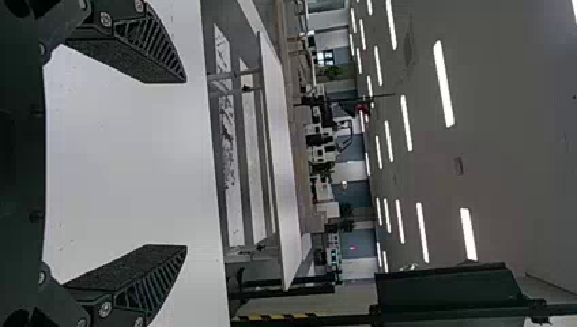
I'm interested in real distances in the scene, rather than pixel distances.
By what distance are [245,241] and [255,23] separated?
3447 millimetres

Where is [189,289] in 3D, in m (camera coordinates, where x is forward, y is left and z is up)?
(0.516, 0.181, -0.223)

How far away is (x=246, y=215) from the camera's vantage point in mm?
3208

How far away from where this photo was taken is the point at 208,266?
594 mm

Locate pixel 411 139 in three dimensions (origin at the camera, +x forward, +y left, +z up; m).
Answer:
(6.406, -2.573, 0.490)

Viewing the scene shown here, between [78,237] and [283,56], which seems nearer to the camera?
[78,237]

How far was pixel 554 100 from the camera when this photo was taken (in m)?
2.215

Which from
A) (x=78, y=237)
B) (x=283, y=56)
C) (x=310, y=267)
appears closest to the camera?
(x=78, y=237)

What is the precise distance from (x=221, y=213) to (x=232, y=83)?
1454 millimetres

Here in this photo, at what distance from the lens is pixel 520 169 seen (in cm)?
272.4

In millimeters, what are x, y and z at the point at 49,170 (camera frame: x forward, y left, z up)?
(288, 239, -9)

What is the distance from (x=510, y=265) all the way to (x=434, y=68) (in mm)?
2993

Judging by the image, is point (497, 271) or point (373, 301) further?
point (373, 301)

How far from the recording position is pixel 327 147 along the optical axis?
932.8 cm

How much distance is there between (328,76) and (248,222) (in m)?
7.723

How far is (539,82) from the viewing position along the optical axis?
2.348 metres

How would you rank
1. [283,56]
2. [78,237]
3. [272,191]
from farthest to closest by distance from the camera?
1. [283,56]
2. [272,191]
3. [78,237]

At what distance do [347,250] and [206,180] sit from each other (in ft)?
33.794

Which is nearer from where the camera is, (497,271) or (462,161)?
(497,271)

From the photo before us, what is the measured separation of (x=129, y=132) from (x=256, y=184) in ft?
10.891

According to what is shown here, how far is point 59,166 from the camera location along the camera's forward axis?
298mm

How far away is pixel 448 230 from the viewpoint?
15.776 feet

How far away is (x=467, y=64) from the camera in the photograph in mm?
3525
